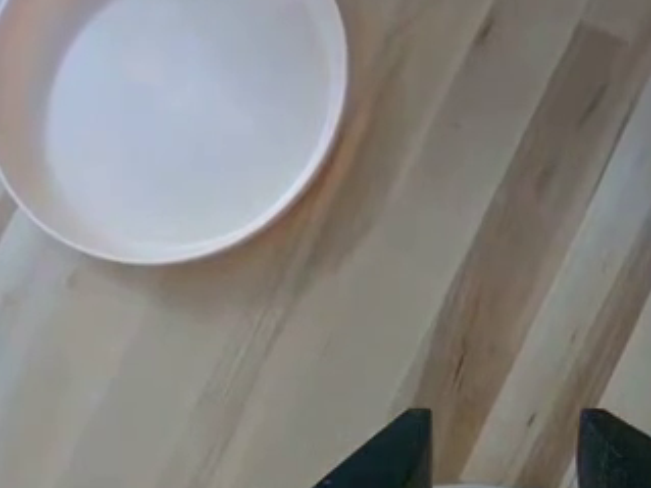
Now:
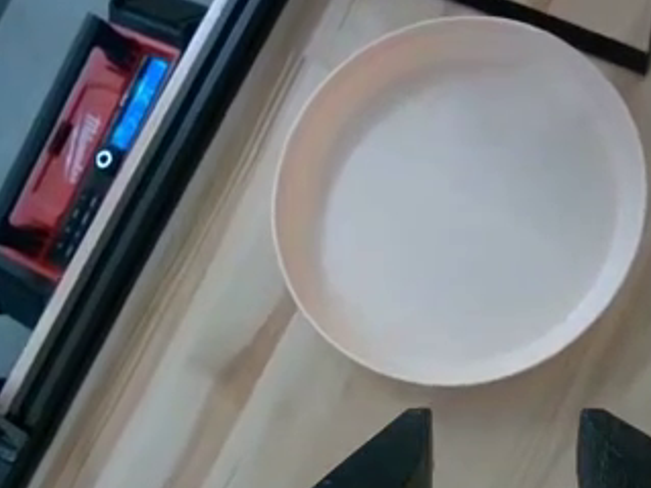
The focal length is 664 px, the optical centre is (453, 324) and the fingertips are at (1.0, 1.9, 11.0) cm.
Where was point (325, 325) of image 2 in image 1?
[40, 212]
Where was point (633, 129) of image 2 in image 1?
[336, 11]
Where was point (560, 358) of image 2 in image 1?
[281, 224]
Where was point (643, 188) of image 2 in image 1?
[345, 66]
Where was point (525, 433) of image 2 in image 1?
[251, 308]
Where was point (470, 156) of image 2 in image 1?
[188, 44]
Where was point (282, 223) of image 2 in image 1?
out of view
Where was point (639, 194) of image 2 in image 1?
[343, 73]
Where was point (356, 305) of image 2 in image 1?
[78, 194]
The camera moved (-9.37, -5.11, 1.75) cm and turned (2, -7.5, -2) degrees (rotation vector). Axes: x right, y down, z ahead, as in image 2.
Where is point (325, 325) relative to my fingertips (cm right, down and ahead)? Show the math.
Match in image 1: (40, 212)
Lens distortion: small
Without the rotation = (40, 212) rotated by (-2, 7.5, 2) degrees = (157, 231)
Parallax in x = 157 - 325 = -168 px
Pixels from centre = 157 - 453 = -296 px
Depth = (focal length · move right - pixels from centre · move ahead) / parallax = (664 · (-9.37) - (-296) · 1.75) / (-168) = (-6221.68 - (-518)) / (-168) = -5703.68 / (-168) = 34.0 cm
Right of the camera = (x - centre x) · depth / focal length = (325 - 453) · 34.0 / 664 = -6.6 cm
Down from the camera = (y - centre y) · depth / focal length = (325 - 324) · 34.0 / 664 = 0.1 cm
Offset = (right, down, depth) - fingertips = (-6.6, 0.1, 34.0) - (1.0, 1.9, 11.0) = (-7.6, -1.8, 23.0) cm
Is that point where the fingertips would close? no
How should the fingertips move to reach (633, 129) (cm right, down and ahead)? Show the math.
Match in image 1: (336, 11)
Lens distortion: small
Without the rotation = (336, 11) rotated by (-2, 7.5, 2) degrees = (435, 40)
Parallax in x = 435 - 633 = -198 px
Pixels from centre = 435 - 453 = -18 px
Depth = (focal length · move right - pixels from centre · move ahead) / parallax = (664 · (-9.37) - (-18) · 1.75) / (-198) = (-6221.68 - (-31.5)) / (-198) = -6190.18 / (-198) = 31.3 cm
Right of the camera = (x - centre x) · depth / focal length = (633 - 453) · 31.3 / 664 = 8.5 cm
Down from the camera = (y - centre y) · depth / focal length = (129 - 324) · 31.3 / 664 = -9.2 cm
Offset = (right, down, depth) - fingertips = (8.5, -9.2, 31.3) - (1.0, 1.9, 11.0) = (7.5, -11.1, 20.3) cm
Is that point where the fingertips would close? no
